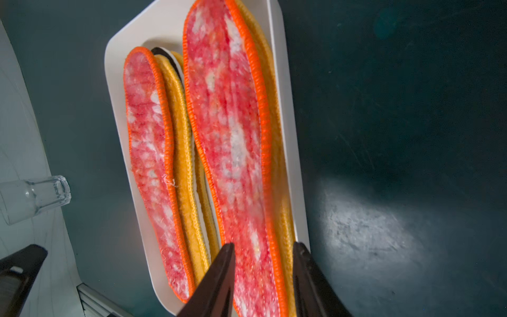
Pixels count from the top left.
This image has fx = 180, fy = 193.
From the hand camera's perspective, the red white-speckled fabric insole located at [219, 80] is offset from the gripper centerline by 7.7 cm up.
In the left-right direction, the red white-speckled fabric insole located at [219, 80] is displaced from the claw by 3.0 cm to the left.
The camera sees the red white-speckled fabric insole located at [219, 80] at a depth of 11.8 cm.
